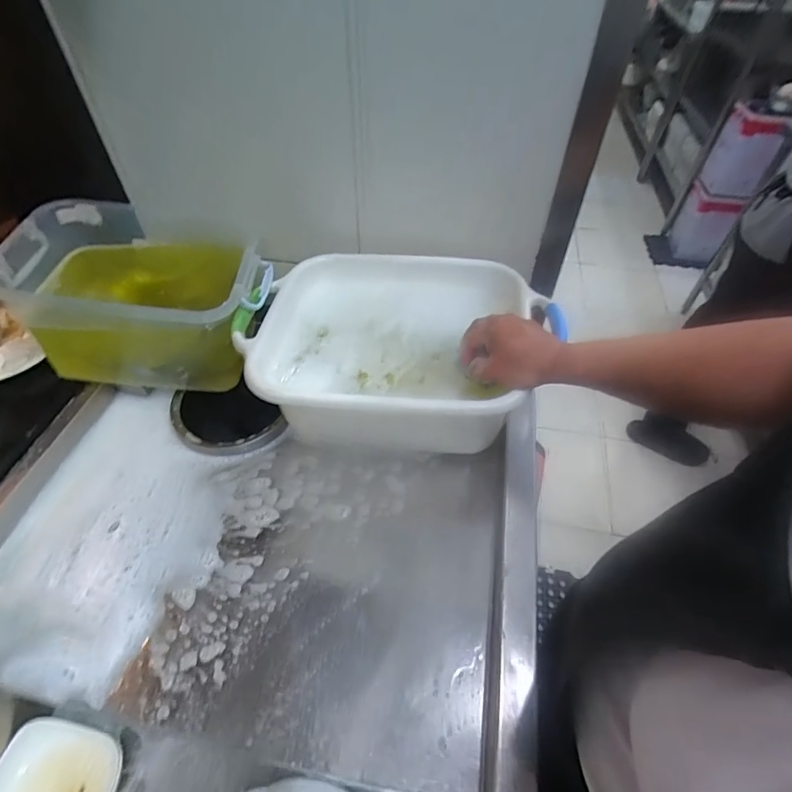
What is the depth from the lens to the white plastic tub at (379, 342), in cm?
67.5
